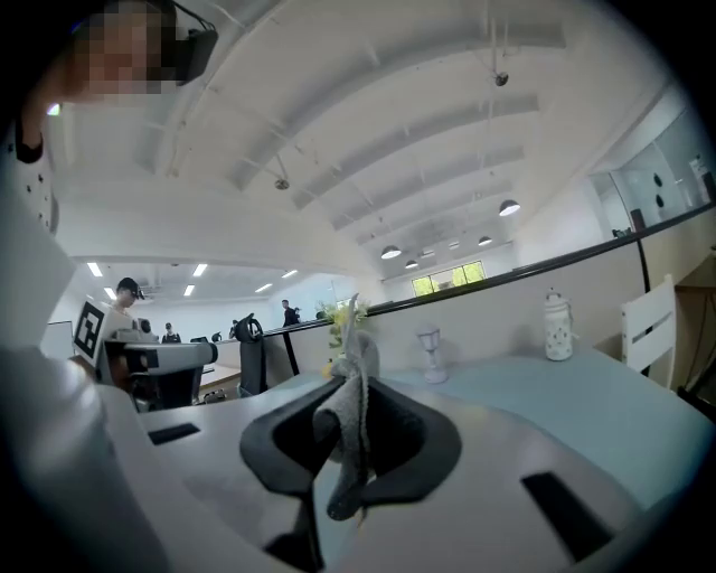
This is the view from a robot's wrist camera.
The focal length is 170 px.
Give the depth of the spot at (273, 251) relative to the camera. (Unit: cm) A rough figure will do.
Roughly 299 centimetres
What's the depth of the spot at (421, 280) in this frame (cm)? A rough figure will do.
Roughly 552 centimetres
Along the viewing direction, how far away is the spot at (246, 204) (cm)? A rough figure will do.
Roughly 252 centimetres
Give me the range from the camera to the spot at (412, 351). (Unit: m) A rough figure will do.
Roughly 0.60 metres
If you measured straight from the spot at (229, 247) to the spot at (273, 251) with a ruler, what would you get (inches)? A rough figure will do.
Roughly 33 inches
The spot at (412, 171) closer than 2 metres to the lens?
No
